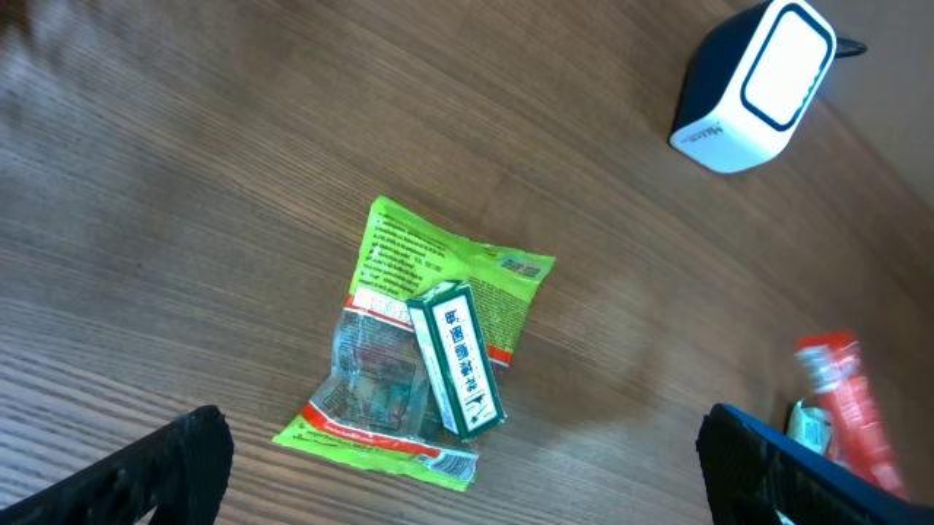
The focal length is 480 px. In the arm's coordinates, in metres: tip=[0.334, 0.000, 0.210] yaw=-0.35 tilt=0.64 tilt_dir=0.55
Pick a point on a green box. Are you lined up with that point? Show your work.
Green box: pixel (442, 311)
Spot straight below the gripper: (317, 326)
Offset right in the picture: about 0.066 m
Offset up in the picture: about 0.011 m
Picture right, in the arm's axes = (cos(yaw), sin(yaw)) = (cos(-0.35), sin(-0.35)) = (0.939, -0.343)
Picture up, in the arm's axes = (-sin(yaw), cos(yaw)) = (0.343, 0.939)
Move = offset right * picture right + offset up * picture up = 0.066 * (0.939, -0.343) + 0.011 * (0.343, 0.939) = (0.066, -0.012) m
New position = tip + move = (0.334, 0.000) + (0.066, -0.012) = (0.400, -0.012) m
Distance to move = sqrt(0.066^2 + (-0.012)^2) = 0.067 m
Lined up (within 0.02 m)? 0.067 >= 0.02, so no
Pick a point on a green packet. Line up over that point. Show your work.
Green packet: pixel (368, 423)
Spot straight below the gripper: (317, 326)
Offset right in the picture: about 0.027 m
Offset up in the picture: about -0.055 m
Picture right, in the arm's axes = (cos(yaw), sin(yaw)) = (cos(-0.35), sin(-0.35)) = (0.939, -0.343)
Picture up, in the arm's axes = (-sin(yaw), cos(yaw)) = (0.343, 0.939)
Move = offset right * picture right + offset up * picture up = 0.027 * (0.939, -0.343) + (-0.055) * (0.343, 0.939) = (0.006, -0.061) m
New position = tip + move = (0.334, 0.000) + (0.006, -0.061) = (0.340, -0.061) m
Distance to move = sqrt(0.006^2 + (-0.061)^2) = 0.061 m
Lined up already (within 0.02 m)? 0.061 >= 0.02, so no
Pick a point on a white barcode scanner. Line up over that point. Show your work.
White barcode scanner: pixel (763, 57)
Spot straight below the gripper: (317, 326)
Offset right in the picture: about 0.325 m
Offset up in the picture: about 0.208 m
Picture right, in the arm's axes = (cos(yaw), sin(yaw)) = (cos(-0.35), sin(-0.35)) = (0.939, -0.343)
Picture up, in the arm's axes = (-sin(yaw), cos(yaw)) = (0.343, 0.939)
Move = offset right * picture right + offset up * picture up = 0.325 * (0.939, -0.343) + 0.208 * (0.343, 0.939) = (0.377, 0.084) m
New position = tip + move = (0.334, 0.000) + (0.377, 0.084) = (0.711, 0.084) m
Distance to move = sqrt(0.377^2 + 0.084^2) = 0.386 m
Lined up already (within 0.02 m)? 0.386 >= 0.02, so no
